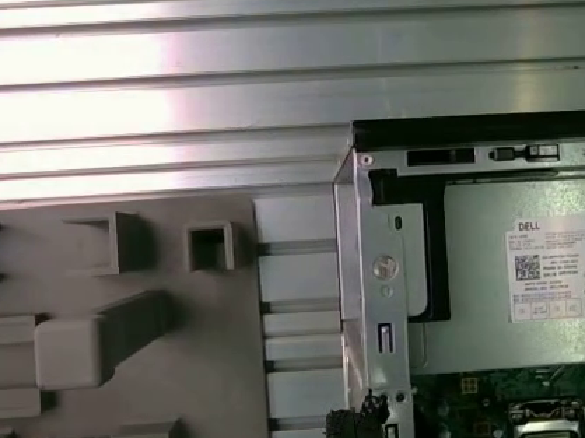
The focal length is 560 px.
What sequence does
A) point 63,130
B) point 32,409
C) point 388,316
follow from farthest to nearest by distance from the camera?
point 63,130, point 32,409, point 388,316

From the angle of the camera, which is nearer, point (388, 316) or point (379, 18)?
point (388, 316)

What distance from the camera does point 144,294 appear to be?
1.156 feet

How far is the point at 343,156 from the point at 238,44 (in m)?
0.106

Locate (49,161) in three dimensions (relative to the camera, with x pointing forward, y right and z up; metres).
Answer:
(0.387, -0.166, 0.039)

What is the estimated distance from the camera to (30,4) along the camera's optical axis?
1.281 feet

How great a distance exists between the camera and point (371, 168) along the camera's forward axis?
21.4 cm

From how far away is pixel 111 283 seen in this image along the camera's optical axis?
0.376m

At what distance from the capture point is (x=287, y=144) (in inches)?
15.04

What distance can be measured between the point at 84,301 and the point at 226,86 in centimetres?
17.4

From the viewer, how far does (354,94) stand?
0.382 metres

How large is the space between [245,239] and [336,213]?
64 millimetres

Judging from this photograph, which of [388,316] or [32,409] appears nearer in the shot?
[388,316]

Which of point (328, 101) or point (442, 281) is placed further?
point (328, 101)

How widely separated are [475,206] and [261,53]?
0.716ft

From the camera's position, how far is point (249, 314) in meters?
0.374

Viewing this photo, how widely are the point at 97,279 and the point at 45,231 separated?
0.156 ft

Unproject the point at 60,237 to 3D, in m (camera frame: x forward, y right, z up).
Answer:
(0.378, -0.155, -0.012)

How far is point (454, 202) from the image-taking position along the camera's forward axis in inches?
8.70

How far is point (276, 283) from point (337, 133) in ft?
0.364

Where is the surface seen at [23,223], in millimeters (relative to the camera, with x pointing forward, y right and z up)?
(380, -181, -3)

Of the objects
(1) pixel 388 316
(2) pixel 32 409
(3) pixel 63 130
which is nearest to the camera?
(1) pixel 388 316

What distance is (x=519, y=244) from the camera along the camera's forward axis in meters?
0.220
